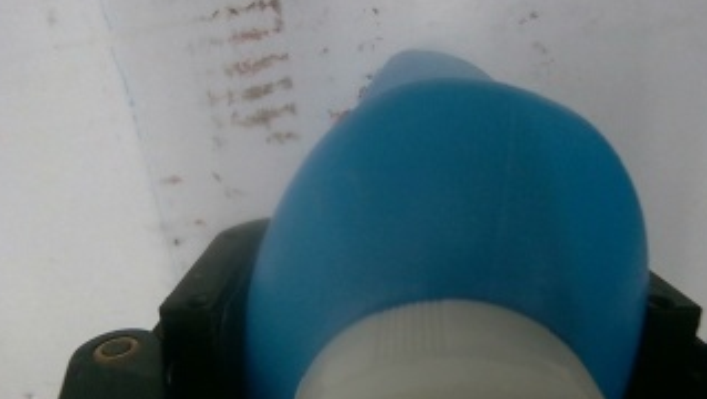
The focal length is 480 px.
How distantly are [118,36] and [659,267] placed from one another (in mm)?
276

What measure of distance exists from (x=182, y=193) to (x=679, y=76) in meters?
0.231

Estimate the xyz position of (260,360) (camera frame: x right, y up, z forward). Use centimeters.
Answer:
(-1.5, -2.6, 7.6)

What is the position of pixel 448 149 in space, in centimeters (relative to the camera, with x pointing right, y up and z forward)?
(1.4, 0.7, 6.9)

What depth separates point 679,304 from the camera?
7.6cm

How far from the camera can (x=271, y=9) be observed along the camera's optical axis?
21.1 cm

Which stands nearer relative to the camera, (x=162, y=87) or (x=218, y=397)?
(x=218, y=397)

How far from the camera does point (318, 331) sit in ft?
0.227

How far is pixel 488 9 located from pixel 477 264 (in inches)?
6.63

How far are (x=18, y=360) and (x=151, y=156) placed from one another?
6.19 inches

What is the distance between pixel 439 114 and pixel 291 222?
28 millimetres

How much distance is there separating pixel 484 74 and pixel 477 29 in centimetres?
1.9

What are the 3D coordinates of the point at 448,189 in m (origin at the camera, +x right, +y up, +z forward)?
(0.013, 0.001, 0.068)

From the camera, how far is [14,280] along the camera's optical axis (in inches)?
10.26

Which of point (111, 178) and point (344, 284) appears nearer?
point (344, 284)

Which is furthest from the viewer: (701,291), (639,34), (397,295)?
(701,291)

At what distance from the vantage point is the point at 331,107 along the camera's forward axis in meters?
0.221

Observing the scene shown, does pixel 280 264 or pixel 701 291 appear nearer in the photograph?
pixel 280 264

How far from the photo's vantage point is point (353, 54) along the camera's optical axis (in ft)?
0.702

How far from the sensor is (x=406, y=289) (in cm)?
6.7

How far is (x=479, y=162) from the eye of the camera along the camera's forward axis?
69 mm

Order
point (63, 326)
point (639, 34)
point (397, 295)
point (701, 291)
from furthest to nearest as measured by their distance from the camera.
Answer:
point (63, 326), point (701, 291), point (639, 34), point (397, 295)

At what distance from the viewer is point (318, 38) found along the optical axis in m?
0.213
